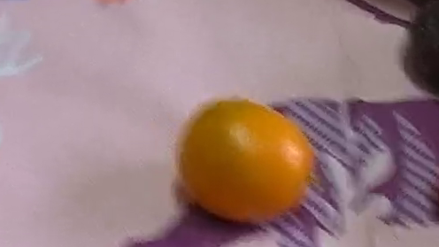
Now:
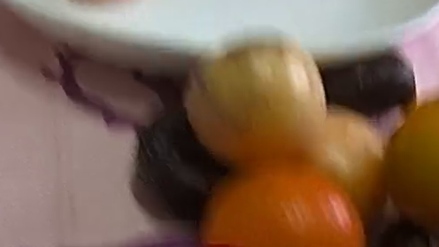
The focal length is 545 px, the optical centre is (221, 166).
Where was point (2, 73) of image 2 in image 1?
out of view
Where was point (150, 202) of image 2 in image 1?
[415, 74]
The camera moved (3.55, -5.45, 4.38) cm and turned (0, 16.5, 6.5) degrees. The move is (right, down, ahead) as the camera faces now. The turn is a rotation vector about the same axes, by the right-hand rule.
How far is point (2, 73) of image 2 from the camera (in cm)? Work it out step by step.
Match in image 1: out of view, so can't triangulate
Depth by eye ≈ 21.0 cm
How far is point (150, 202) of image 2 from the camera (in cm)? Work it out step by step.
Match in image 1: (415, 74)
Lens distortion: too large to triangulate
Depth by eye ≈ 18.0 cm
